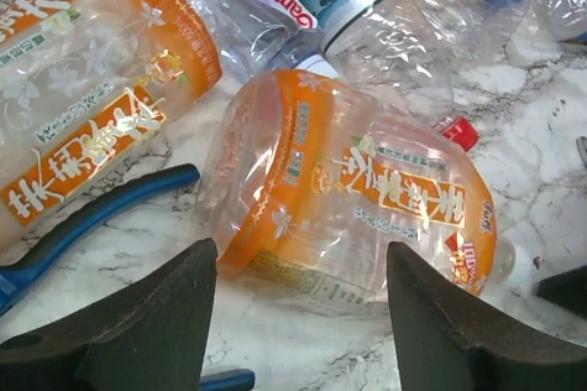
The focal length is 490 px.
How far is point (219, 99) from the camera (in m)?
0.282
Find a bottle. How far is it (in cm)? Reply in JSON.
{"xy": [578, 3], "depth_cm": 39.8}
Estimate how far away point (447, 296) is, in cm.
9.9
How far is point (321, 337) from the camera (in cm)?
27.0
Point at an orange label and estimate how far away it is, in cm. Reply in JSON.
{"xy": [130, 118], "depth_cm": 23.1}
